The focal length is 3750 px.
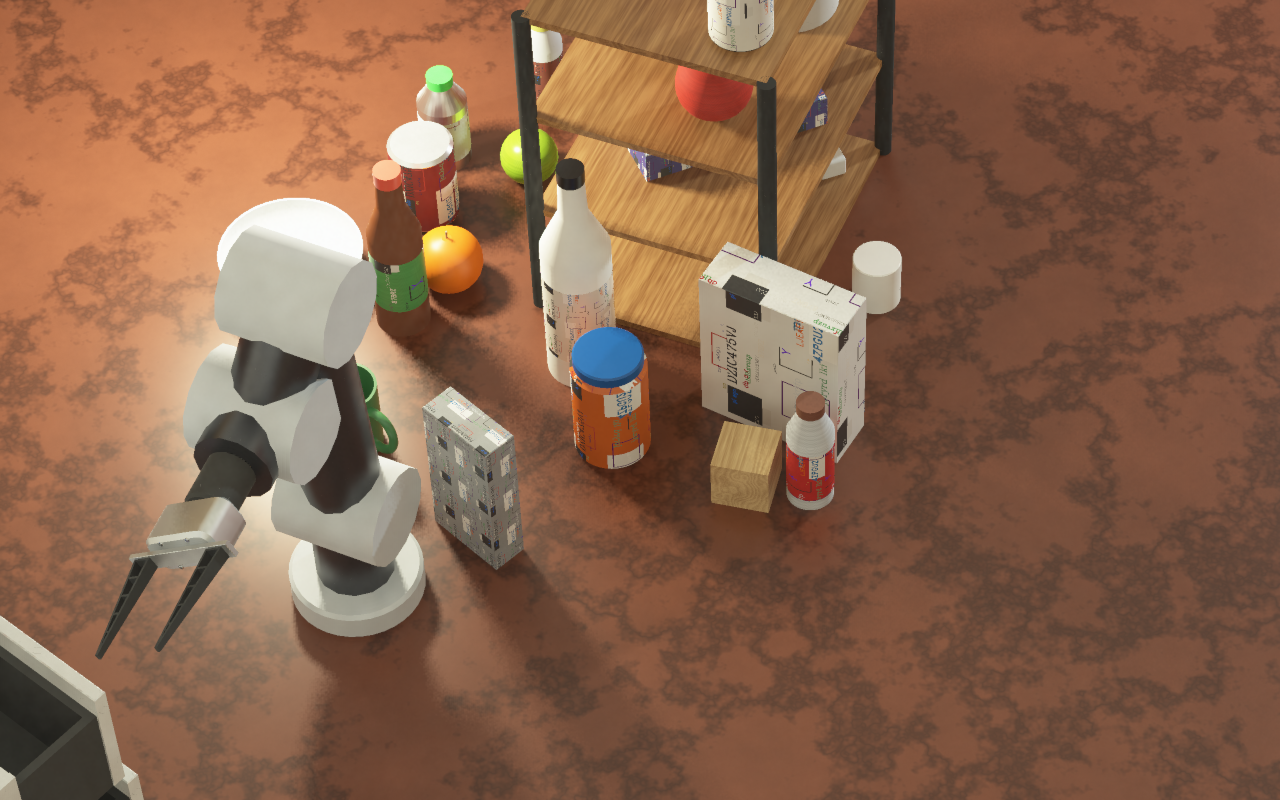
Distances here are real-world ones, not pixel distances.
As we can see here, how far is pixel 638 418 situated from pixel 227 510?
0.608m

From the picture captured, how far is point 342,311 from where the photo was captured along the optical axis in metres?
3.457

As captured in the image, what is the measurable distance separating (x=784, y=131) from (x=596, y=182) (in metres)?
0.255

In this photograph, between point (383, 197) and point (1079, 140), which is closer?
point (383, 197)

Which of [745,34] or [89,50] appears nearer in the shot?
[745,34]

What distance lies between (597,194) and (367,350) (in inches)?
12.16

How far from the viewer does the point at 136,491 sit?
3971mm

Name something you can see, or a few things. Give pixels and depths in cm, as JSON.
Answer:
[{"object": "jar", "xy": [610, 398], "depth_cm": 387.6}]

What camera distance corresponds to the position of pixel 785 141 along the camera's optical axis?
152.38 inches

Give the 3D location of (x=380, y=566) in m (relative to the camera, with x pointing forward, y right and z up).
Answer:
(3.754, -0.260, -0.167)

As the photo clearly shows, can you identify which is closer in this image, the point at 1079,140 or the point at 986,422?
the point at 986,422

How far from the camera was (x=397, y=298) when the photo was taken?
4054 millimetres

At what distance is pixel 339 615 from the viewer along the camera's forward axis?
12.505ft

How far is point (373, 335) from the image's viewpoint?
410.4 cm

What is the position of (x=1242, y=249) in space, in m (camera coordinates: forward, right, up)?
(4.146, 0.667, 0.167)

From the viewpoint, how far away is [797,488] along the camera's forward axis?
390.4 centimetres

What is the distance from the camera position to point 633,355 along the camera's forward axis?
152.72 inches

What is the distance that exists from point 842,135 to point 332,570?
2.473 feet
